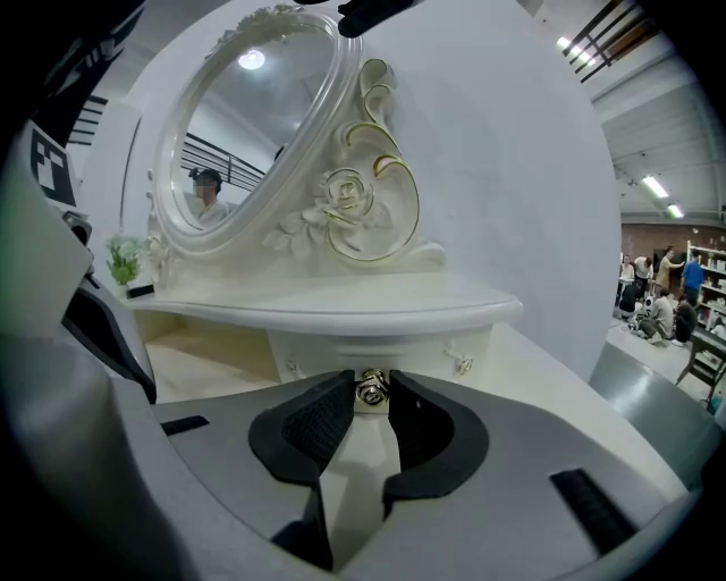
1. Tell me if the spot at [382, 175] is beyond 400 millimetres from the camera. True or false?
false
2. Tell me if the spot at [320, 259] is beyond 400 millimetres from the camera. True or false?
false
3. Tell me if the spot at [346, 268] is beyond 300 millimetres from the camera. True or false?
false
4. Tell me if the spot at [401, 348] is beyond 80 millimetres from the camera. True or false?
true
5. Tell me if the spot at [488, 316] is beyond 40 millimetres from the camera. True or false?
true
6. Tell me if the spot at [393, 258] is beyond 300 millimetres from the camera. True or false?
false
